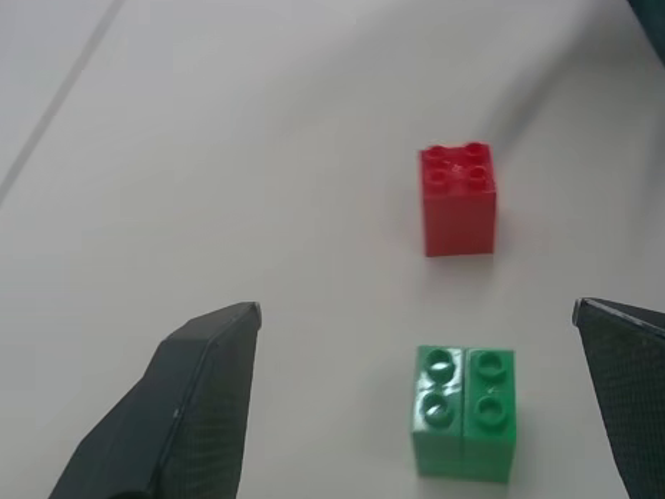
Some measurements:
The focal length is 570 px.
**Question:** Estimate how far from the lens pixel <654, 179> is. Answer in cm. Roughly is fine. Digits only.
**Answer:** 26

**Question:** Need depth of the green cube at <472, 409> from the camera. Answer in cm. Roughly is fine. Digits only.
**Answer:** 16

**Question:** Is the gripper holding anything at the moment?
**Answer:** No, it isn't holding anything.

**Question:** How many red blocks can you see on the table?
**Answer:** Just one.

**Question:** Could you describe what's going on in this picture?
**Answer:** Looking down past two dark gripper fingers, you can see a pale, smooth surface with toy building blocks on it. Green block pieces sit between the open fingers, and a red block with studs on top stands farther away. A dark object just peeks in at the top right corner.

